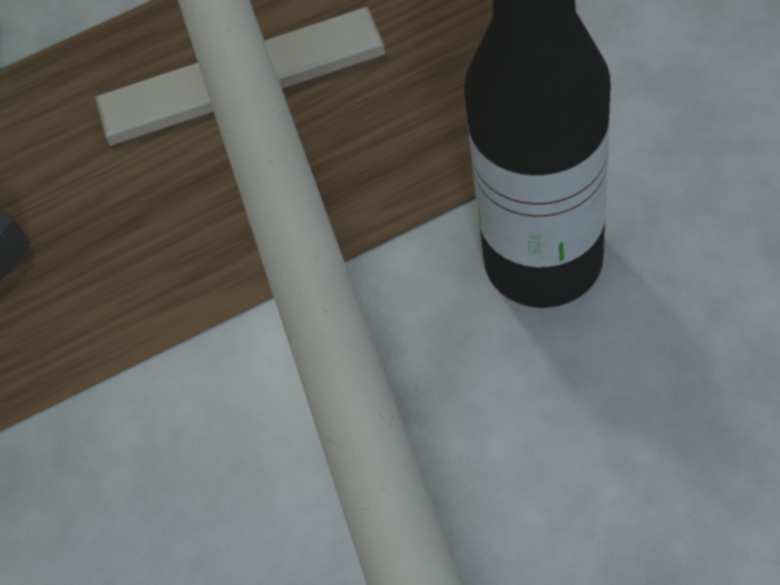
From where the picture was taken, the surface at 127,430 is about 63.8 centimetres away.
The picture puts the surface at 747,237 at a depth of 65.0 centimetres.
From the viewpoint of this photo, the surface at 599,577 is 57.5 centimetres away.
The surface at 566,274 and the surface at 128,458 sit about 22.8 centimetres from each other.
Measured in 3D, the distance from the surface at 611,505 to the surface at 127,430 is 23.5 centimetres.
